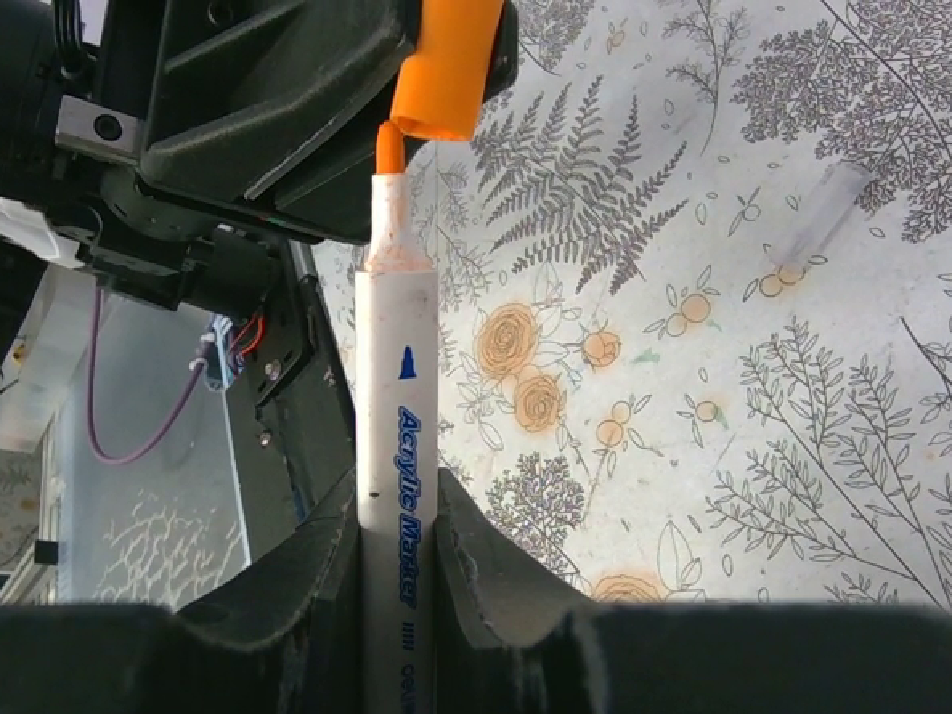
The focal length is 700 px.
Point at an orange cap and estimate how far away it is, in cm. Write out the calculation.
Pixel: (440, 81)
Endpoints: (407, 58), (487, 75)
Span in the image = sqrt((487 - 407)**2 + (75 - 58)**2) = 82 px
True span ~ 1.1 cm
Depth = focal length * true span / span in the image = 700 * 1.1 / 82 = 9.4 cm
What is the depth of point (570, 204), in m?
0.34
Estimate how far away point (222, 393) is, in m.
0.57
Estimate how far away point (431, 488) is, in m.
0.11
